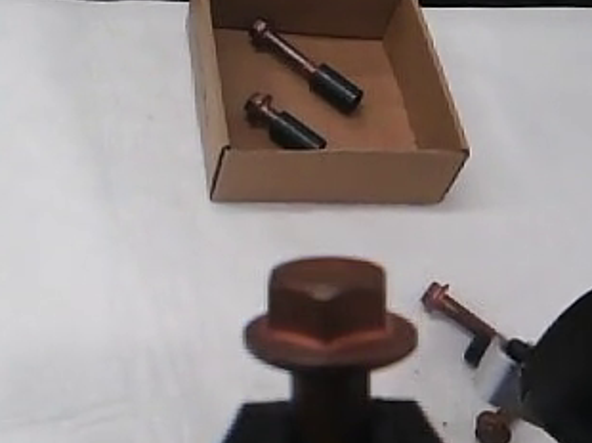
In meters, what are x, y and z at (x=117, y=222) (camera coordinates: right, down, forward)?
(-0.100, 0.001, 0.532)

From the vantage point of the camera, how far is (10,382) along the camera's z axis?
1.520 feet

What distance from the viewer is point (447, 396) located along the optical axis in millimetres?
515

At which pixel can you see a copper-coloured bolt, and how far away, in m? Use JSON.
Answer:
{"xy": [331, 331], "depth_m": 0.104}

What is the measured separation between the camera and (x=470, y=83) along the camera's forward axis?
26.57 inches

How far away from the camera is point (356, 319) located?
0.105 metres

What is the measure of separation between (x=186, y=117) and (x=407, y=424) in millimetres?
499

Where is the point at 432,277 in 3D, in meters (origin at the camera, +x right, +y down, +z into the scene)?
(0.082, 0.034, 0.562)

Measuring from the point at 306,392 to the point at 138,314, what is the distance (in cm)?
40.6

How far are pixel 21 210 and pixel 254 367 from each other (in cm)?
15.5

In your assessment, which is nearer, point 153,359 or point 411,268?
point 153,359

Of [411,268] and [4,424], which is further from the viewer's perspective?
[411,268]

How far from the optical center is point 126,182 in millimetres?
551

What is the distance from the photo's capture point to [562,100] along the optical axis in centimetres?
68.7

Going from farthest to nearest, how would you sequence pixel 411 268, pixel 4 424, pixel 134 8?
pixel 134 8
pixel 411 268
pixel 4 424

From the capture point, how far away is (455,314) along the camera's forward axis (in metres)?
0.537

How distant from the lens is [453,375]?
52.4 centimetres

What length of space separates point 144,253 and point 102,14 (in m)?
0.191
